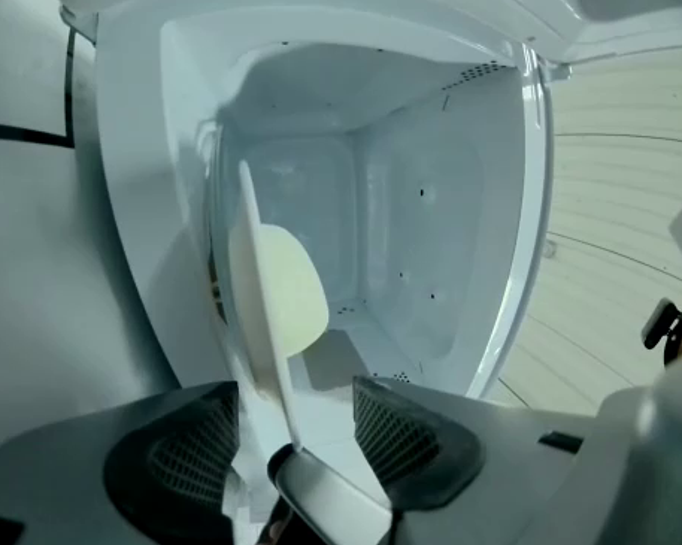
Verify: the point at (363, 114) has smaller depth from the camera than the point at (109, 394). no
Verify: the point at (358, 305) has smaller depth from the camera than the point at (426, 187). no
The point at (342, 362) is how far from the camera? 26.4 cm
